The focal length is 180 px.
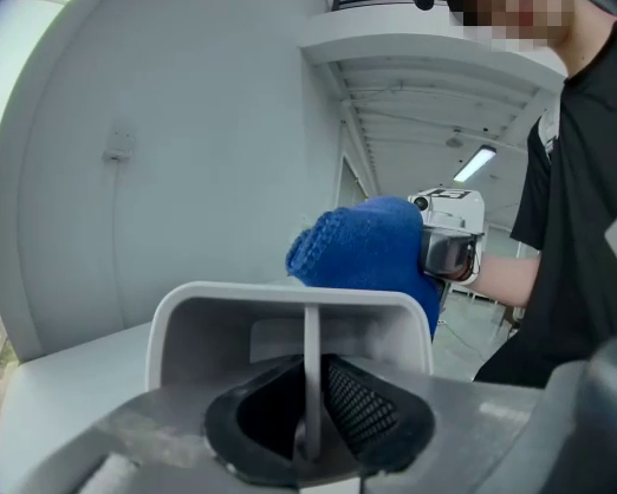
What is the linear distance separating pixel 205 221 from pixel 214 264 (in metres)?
0.200

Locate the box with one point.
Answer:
(281,318)

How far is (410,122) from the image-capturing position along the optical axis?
172.0cm

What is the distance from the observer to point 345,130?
1.896 m

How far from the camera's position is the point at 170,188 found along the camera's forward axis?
53.1 cm

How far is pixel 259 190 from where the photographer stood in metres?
0.935

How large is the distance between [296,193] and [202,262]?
81.0 centimetres

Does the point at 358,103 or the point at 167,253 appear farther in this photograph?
the point at 358,103

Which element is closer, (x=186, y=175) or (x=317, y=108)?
(x=186, y=175)

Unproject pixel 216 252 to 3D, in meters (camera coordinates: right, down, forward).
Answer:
(-0.416, 0.019, 0.763)

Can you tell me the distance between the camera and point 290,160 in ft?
3.688

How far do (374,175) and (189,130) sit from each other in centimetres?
364.1

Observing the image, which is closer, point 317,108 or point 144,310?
point 144,310

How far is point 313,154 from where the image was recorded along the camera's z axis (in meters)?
1.382

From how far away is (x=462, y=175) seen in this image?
1.923m

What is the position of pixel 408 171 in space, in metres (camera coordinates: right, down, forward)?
(1.823, -1.415, 2.961)

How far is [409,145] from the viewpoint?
7.194 feet

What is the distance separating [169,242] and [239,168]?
17.87 inches
